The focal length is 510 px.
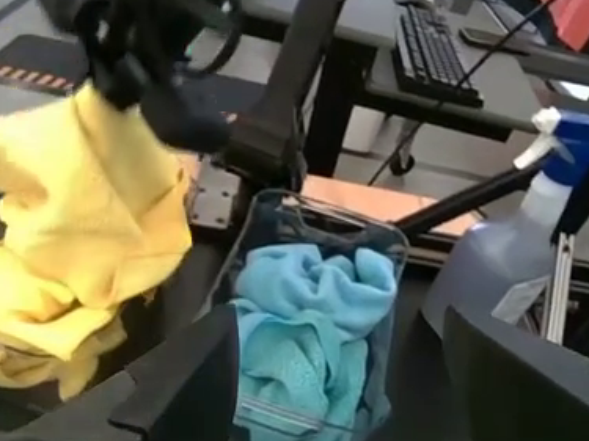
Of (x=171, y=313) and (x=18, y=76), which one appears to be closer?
(x=171, y=313)

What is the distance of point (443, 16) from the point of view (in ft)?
4.17

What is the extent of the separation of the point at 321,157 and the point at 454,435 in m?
0.67

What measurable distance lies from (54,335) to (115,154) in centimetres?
13.9

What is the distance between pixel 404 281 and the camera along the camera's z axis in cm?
65.0

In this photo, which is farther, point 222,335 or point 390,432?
point 390,432

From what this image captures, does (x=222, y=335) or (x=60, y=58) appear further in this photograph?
(x=60, y=58)

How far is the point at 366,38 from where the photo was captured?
0.90m

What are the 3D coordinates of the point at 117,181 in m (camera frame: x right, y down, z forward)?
(-0.135, -0.030, 0.390)

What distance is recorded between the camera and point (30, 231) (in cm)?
39.1

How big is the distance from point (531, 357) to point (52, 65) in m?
3.06

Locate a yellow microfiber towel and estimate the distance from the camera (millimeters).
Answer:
(90, 196), 372 millimeters

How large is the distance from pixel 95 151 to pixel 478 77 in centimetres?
91.1

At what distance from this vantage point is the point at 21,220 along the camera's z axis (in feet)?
1.30

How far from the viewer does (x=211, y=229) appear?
2.060 ft

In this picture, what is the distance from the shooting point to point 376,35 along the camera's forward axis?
89.5cm

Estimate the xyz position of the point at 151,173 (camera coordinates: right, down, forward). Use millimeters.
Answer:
(-115, -37, 413)

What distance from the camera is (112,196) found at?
0.38m
